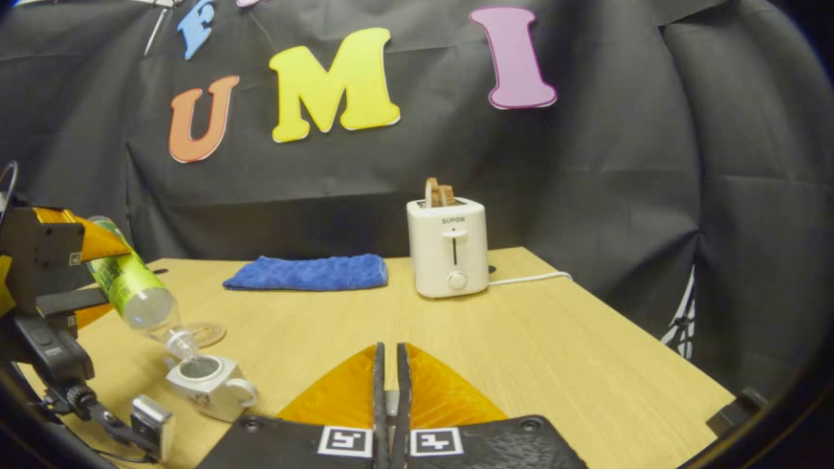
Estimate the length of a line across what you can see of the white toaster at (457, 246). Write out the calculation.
Physical size: about 12.3 cm
Edge pixels: (410, 250), (485, 244)
Size in the image = sqrt((485 - 410)^2 + (250 - 244)^2) = 75 px
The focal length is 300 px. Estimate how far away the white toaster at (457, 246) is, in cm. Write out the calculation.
Depth = focal length * physical size / size in the image = 300 * 12.3 / 75 = 49.2 cm
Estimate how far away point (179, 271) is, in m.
0.681
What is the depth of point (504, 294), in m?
0.465
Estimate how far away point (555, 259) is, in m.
0.652
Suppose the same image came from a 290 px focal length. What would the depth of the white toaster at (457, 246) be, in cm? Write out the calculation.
Depth = focal length * physical size / size in the image = 290 * 12.3 / 75 = 47.6 cm
